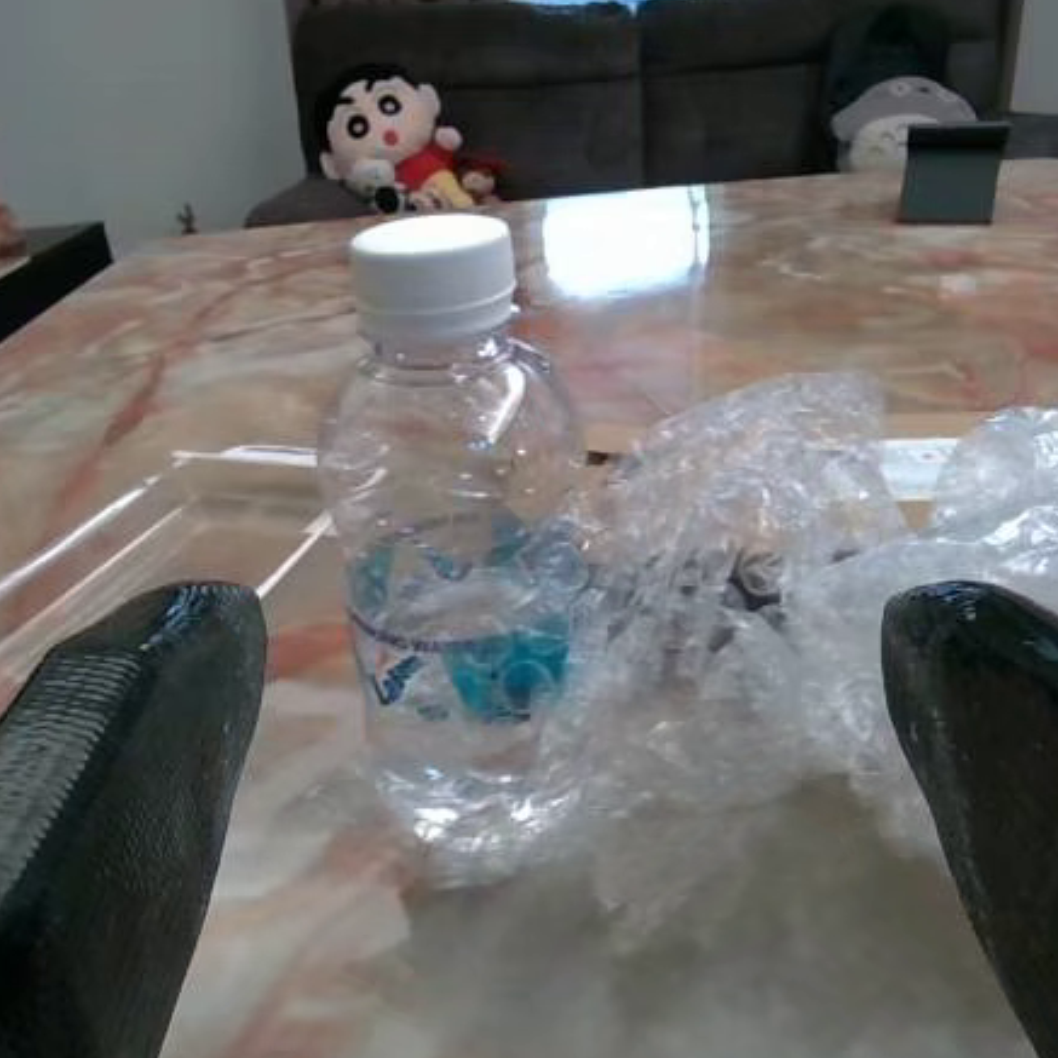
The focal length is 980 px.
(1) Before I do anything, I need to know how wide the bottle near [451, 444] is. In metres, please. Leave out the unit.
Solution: 0.046
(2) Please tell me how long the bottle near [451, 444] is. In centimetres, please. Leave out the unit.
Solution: 14.1
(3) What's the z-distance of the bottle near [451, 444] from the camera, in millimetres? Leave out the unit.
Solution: 183
